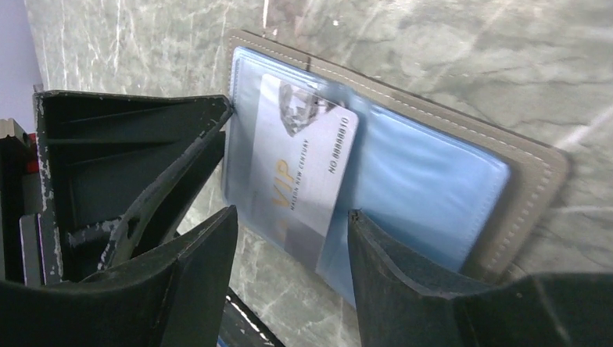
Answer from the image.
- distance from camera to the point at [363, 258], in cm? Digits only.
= 10.1
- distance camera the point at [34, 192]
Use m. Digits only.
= 0.135
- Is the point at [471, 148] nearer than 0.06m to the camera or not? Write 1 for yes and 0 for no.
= 0
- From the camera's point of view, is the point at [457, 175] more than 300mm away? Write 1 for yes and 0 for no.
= 0
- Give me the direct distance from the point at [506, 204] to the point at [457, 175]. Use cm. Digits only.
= 1.8
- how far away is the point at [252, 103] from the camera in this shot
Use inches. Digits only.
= 6.7
